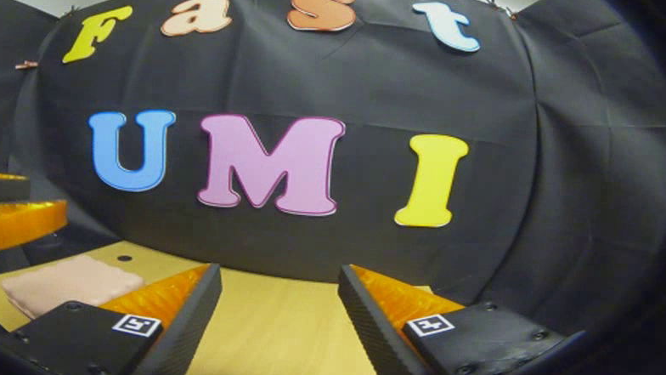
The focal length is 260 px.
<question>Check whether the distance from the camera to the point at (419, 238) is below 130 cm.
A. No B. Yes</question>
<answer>B.</answer>
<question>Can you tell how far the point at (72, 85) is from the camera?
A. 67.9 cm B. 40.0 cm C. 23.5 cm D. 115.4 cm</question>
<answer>B.</answer>
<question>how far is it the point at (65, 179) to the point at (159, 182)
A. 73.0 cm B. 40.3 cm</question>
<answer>B.</answer>
